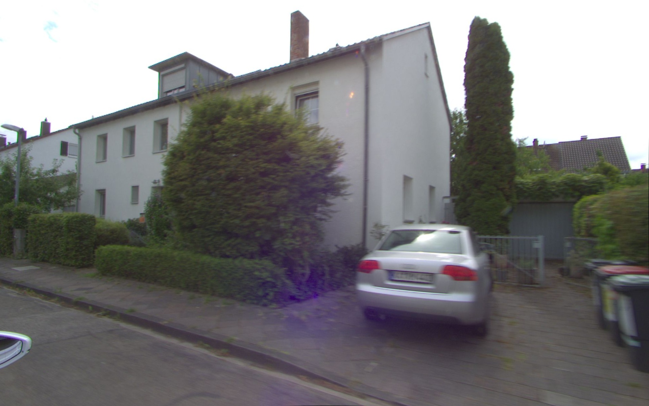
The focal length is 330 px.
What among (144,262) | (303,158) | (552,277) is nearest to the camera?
(303,158)

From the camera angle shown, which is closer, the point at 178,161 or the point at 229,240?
the point at 229,240

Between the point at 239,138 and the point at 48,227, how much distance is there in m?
8.24

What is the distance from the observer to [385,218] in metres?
9.06

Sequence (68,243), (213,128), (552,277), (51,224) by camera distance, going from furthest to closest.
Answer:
(51,224) > (68,243) > (552,277) > (213,128)

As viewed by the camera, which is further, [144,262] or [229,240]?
[144,262]

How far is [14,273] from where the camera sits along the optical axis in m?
8.50

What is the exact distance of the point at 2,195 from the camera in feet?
45.0

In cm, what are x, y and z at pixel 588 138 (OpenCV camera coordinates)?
(2988, -765, 3767)

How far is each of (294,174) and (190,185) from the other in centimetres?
214

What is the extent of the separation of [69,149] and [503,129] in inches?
1312

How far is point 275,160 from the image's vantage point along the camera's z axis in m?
6.47

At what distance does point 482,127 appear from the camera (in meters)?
11.4

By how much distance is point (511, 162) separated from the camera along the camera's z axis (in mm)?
11130

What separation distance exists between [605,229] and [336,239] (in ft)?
19.6

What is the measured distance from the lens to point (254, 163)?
6204 mm

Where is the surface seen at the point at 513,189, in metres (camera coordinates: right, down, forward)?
(6.46, -0.64, 11.36)

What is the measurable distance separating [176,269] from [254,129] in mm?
3212

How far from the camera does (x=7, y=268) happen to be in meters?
9.53

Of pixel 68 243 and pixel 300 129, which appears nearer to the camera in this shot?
pixel 300 129

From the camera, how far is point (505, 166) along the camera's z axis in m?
11.0

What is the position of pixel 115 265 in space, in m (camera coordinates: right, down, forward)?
(-5.16, 1.33, 8.16)

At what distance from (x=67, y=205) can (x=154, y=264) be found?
39.9 ft
